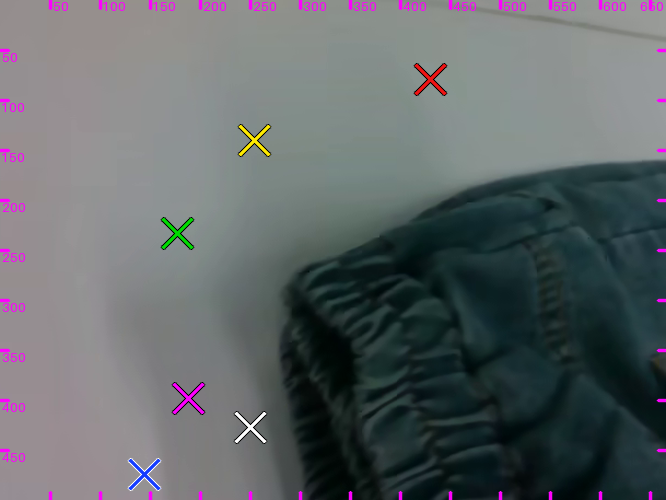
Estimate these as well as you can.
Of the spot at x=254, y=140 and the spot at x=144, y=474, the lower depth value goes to the spot at x=144, y=474.
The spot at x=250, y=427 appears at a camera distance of 20 cm.
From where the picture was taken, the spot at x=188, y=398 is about 20 cm away.
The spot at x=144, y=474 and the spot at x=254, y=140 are 13 cm apart.
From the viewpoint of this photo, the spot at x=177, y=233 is 23 cm away.
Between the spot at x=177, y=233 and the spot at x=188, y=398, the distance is 6 cm.
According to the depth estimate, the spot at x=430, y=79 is 33 cm from the camera.
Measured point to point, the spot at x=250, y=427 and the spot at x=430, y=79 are 20 cm apart.
